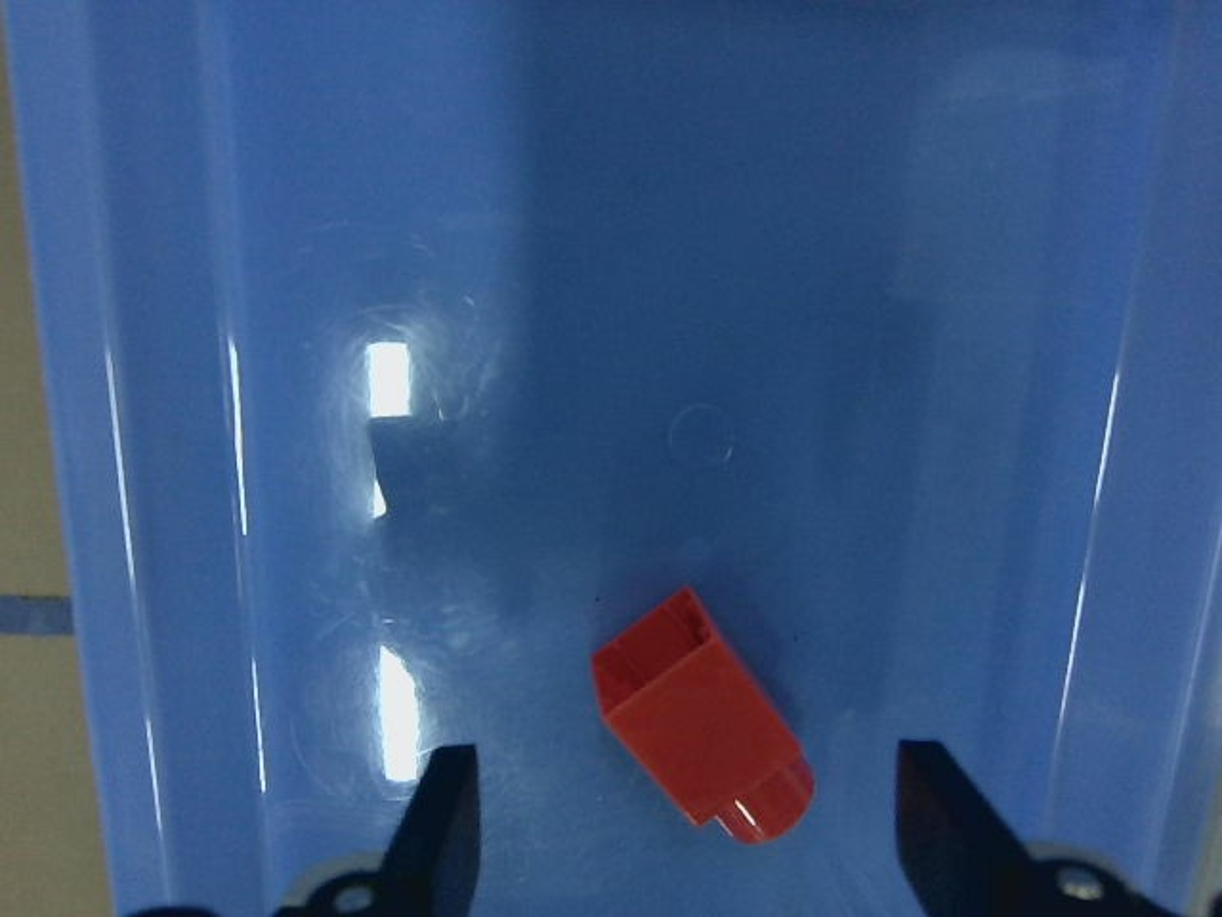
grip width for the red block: 1.2 in
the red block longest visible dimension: 2.3 in
